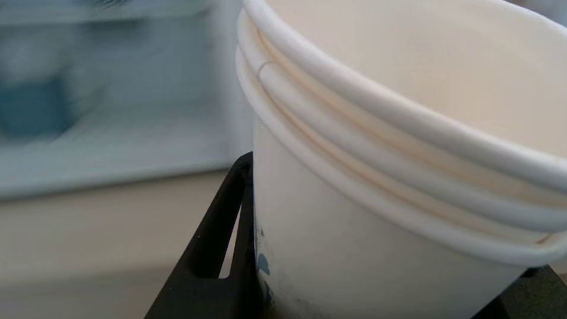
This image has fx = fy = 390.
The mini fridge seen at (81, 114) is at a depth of 604 mm.
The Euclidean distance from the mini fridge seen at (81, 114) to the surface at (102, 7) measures 169 mm.
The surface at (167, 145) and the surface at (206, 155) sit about 50 mm from each other.
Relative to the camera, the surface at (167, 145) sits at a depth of 515 mm.
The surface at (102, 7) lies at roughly 632 mm from the camera.
